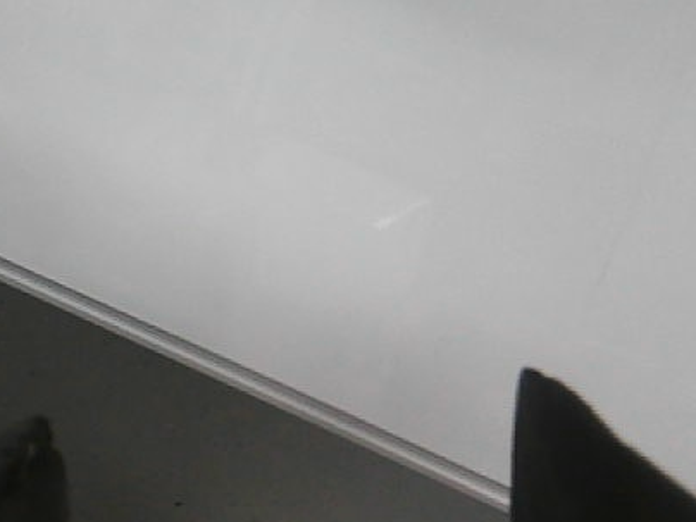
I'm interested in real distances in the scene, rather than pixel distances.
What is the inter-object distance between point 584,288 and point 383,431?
147 millimetres

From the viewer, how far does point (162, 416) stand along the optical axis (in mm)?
1162

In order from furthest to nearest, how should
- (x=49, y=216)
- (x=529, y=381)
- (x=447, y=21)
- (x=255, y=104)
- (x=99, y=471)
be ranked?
(x=99, y=471), (x=49, y=216), (x=255, y=104), (x=447, y=21), (x=529, y=381)

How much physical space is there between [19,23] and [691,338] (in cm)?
33.6

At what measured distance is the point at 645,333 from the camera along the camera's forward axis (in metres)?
0.382

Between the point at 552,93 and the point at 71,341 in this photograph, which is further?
the point at 71,341

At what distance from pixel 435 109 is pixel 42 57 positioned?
0.194 m

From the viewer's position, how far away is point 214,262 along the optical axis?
0.440 metres

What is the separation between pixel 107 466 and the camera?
113.4 centimetres

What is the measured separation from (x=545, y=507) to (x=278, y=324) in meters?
0.348

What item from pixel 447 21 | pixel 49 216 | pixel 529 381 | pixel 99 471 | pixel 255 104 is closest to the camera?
pixel 529 381

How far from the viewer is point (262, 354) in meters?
0.465

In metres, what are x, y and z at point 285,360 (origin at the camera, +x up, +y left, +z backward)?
(-0.054, 0.034, -0.463)

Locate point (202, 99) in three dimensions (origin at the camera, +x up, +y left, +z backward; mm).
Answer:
(75, 67, -386)

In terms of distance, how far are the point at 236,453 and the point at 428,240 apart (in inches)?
32.66

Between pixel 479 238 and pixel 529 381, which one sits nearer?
pixel 529 381

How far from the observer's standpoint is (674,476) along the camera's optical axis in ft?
1.384

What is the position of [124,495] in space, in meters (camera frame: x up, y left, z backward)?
(-0.313, 0.298, -1.124)

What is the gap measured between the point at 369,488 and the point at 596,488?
1093mm

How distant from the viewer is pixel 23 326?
118.8 cm

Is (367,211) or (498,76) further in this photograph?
(367,211)

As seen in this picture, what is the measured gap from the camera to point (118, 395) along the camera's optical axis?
3.827 feet

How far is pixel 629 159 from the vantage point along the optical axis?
33.9 cm
